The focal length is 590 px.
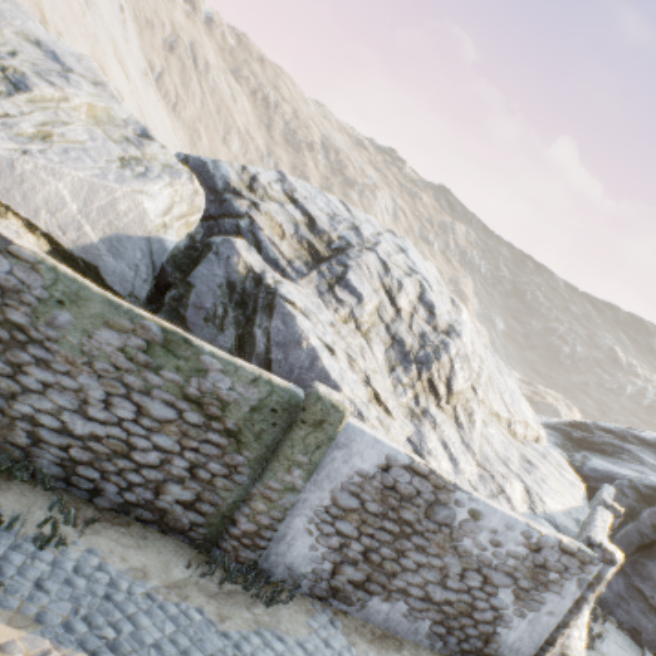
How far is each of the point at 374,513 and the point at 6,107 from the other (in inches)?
361

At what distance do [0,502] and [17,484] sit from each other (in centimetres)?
53

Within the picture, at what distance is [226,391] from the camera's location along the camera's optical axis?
351 inches

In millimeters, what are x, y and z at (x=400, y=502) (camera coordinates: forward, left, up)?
(9341, -1217, -2918)

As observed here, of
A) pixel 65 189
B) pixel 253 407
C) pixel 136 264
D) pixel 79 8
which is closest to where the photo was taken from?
pixel 253 407

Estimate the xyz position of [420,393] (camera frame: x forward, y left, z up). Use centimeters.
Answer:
(1602, -263, -186)

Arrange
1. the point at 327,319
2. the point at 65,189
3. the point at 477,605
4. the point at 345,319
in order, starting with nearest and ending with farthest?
1. the point at 477,605
2. the point at 65,189
3. the point at 327,319
4. the point at 345,319

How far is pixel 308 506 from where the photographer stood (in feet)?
30.4

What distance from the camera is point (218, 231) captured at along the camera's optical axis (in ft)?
52.0

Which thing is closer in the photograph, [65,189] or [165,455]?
[165,455]

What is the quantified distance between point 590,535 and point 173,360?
7.93 m

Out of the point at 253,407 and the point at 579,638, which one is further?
the point at 579,638

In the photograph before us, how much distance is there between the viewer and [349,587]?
376 inches

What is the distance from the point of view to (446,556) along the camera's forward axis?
9.53 meters

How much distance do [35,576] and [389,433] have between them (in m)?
6.76

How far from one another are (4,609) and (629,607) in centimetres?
1732

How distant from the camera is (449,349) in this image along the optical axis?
59.3 feet

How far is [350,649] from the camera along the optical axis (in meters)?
8.76

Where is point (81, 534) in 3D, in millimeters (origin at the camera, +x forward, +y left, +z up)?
(8237, 3331, -2874)

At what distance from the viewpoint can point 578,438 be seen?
2818 cm

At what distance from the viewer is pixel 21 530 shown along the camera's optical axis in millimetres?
7886

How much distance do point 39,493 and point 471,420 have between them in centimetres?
1177
